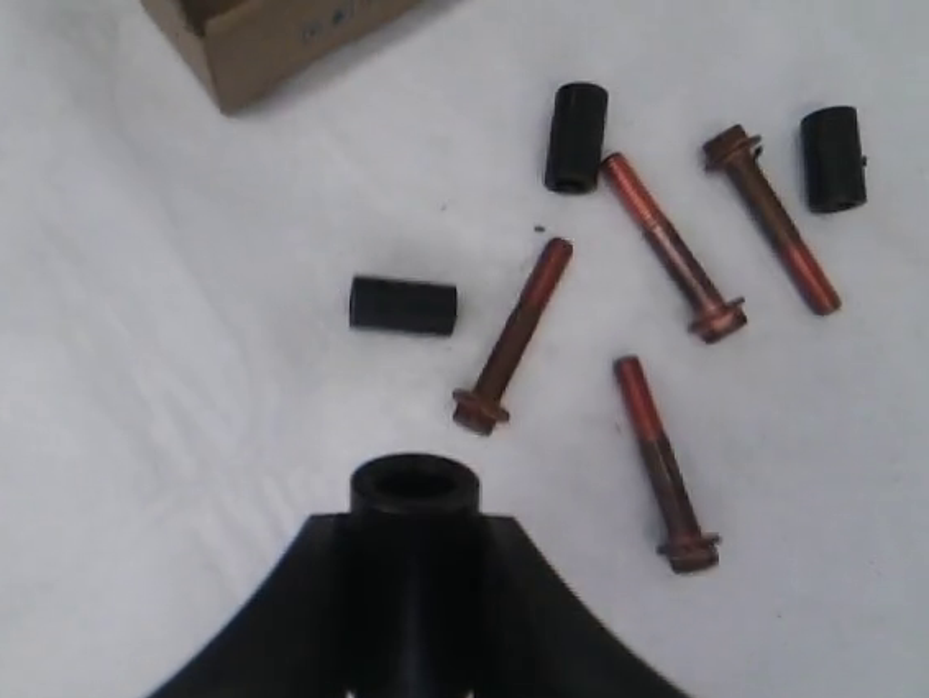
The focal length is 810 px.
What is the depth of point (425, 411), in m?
0.268
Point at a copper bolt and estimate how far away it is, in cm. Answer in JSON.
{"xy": [478, 411], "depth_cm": 25.4}
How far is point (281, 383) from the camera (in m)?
0.264
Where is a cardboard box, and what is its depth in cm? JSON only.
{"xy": [242, 45], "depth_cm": 23.4}
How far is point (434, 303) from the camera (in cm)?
24.8
